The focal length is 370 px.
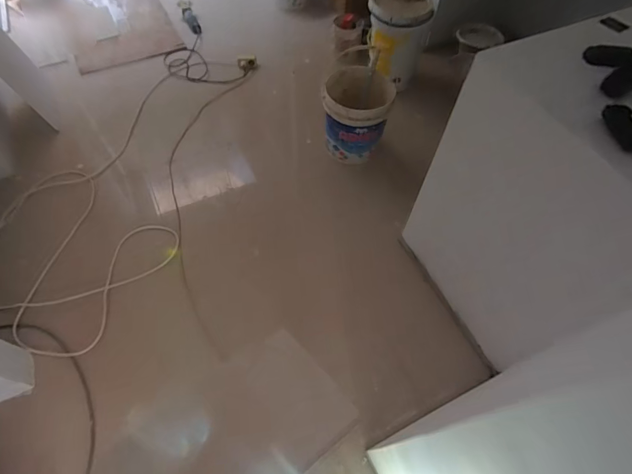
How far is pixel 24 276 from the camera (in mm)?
1374

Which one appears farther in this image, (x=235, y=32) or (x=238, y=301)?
(x=235, y=32)

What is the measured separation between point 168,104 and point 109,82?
1.407 ft

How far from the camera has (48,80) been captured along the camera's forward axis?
194.7 centimetres

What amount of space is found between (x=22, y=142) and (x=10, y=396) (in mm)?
1212

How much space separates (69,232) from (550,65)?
5.506 ft

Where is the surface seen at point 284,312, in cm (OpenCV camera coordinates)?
(-12.5, 29.6, 145.9)

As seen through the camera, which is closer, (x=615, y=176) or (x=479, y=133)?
(x=615, y=176)

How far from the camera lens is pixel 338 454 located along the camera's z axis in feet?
3.679

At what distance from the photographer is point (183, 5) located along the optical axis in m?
2.272

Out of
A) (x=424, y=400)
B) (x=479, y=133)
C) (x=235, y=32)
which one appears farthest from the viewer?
(x=235, y=32)

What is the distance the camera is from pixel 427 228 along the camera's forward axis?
1.309m

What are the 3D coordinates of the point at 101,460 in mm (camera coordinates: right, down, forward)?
(-646, 672, 1116)

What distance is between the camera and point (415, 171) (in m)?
2.286

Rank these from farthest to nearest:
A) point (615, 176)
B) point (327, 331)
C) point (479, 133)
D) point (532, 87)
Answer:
point (327, 331) → point (479, 133) → point (532, 87) → point (615, 176)

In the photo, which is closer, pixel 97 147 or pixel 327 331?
pixel 327 331

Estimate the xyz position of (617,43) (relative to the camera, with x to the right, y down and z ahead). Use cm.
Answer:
(68.2, -43.7, 83.9)

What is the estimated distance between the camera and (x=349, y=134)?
155.1cm

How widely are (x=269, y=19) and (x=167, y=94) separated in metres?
0.985

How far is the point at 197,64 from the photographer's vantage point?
2.055 metres

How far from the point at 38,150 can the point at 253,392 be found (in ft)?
5.136

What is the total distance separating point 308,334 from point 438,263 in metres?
0.558

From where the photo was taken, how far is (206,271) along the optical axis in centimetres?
144.2
